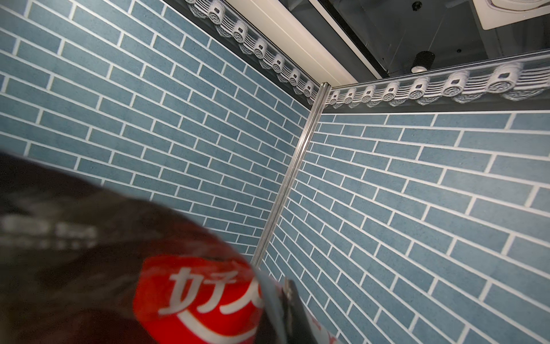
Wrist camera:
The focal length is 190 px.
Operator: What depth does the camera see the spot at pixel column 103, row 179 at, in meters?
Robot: 0.547 m.
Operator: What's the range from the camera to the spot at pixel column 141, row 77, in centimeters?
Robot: 52.9 cm.
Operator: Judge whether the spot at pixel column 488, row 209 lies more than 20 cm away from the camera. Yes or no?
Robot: Yes.
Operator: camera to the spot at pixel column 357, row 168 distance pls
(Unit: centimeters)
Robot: 60.5 cm.
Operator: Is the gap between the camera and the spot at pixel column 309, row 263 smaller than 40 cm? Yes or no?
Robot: No.
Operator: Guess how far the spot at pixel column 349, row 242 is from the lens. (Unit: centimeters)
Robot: 55.8 cm.
